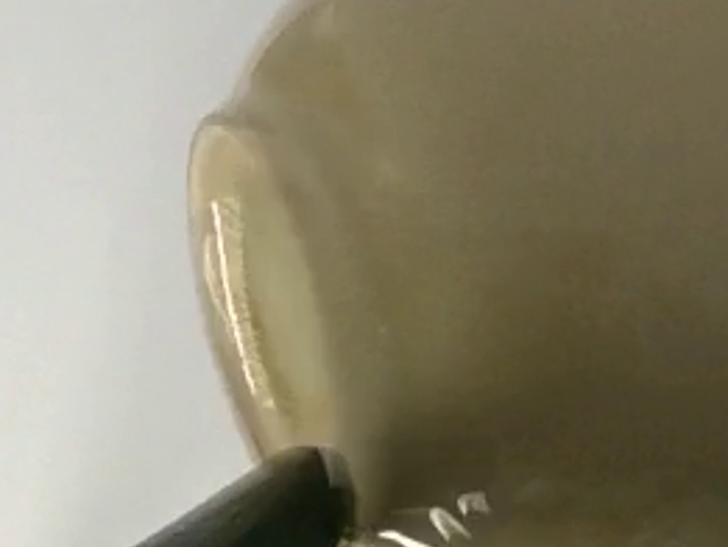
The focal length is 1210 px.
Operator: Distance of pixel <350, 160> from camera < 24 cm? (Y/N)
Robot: Y
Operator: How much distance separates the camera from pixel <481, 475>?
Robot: 12.5 cm
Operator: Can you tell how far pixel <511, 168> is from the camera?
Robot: 12.0 cm
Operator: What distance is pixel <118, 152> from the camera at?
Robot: 79.0 cm
